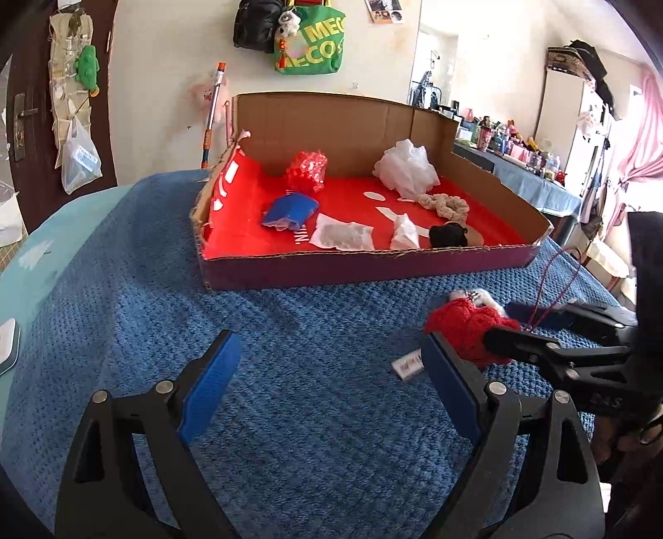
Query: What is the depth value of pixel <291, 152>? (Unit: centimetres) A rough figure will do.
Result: 37 cm.
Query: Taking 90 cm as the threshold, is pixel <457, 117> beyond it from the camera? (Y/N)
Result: Y.
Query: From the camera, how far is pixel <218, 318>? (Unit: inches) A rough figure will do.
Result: 6 in.
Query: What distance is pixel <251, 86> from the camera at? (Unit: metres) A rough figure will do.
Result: 1.02 m.
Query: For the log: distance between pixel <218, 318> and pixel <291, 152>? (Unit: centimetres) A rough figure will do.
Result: 29 cm.
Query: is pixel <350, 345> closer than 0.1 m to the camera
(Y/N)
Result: N.
